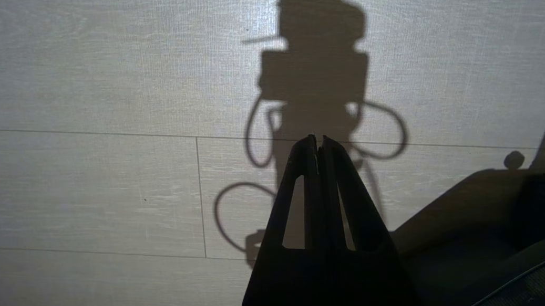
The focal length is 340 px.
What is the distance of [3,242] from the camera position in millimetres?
547

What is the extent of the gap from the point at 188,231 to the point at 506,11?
49.7 centimetres

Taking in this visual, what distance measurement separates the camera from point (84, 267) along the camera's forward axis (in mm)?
551

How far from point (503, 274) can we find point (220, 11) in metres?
0.399

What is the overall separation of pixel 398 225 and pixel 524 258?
0.637 ft

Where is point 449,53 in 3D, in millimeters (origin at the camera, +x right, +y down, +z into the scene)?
(211, -118, 398)

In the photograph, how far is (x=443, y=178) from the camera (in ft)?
1.487

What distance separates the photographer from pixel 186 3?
0.400 meters

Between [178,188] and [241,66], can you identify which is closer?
[241,66]

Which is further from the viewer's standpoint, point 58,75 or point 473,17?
point 58,75

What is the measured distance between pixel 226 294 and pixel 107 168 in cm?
26.8

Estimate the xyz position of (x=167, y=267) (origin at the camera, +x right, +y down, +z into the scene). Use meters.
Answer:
(-0.164, 0.181, 0.538)

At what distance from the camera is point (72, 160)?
48.4 centimetres

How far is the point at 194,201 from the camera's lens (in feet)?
1.608

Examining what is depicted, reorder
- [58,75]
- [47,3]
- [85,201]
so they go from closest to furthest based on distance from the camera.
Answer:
[47,3] < [58,75] < [85,201]

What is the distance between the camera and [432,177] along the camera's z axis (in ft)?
1.487

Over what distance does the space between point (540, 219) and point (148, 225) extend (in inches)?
20.81

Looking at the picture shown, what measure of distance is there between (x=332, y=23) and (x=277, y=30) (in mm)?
64

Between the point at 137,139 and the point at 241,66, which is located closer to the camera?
the point at 241,66

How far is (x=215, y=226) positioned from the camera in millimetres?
502

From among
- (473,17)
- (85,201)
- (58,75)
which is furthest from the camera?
(85,201)

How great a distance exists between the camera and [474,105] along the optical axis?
417mm

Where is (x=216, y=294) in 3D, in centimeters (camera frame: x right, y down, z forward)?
(-9.0, 23.0, 55.0)
